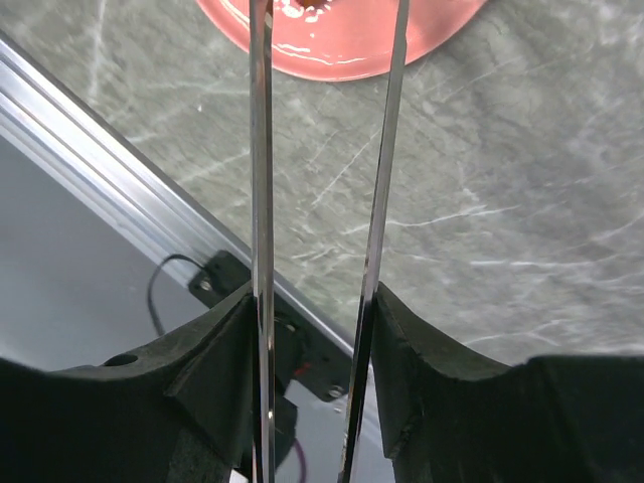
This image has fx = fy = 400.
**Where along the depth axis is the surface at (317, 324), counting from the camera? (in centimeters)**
38.6 centimeters

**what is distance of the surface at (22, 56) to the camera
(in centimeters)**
31.7 centimeters

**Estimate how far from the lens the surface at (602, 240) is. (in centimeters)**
27.2 centimeters

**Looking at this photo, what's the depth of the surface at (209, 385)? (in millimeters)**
84 millimeters

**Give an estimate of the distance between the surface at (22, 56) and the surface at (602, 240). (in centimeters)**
46.4 centimeters

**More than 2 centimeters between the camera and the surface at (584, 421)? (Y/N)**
Y

